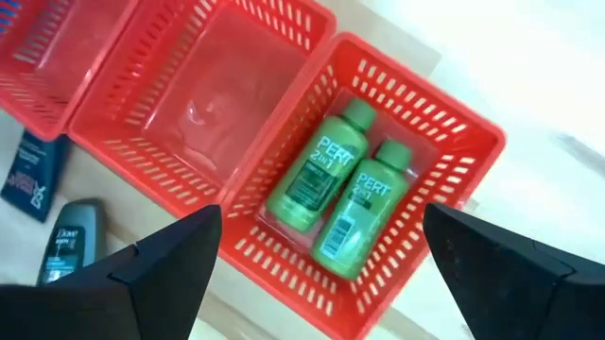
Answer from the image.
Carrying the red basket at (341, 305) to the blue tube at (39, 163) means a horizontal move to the left in the frame.
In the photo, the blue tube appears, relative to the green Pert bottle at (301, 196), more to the left.
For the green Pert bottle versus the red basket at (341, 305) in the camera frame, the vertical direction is up.
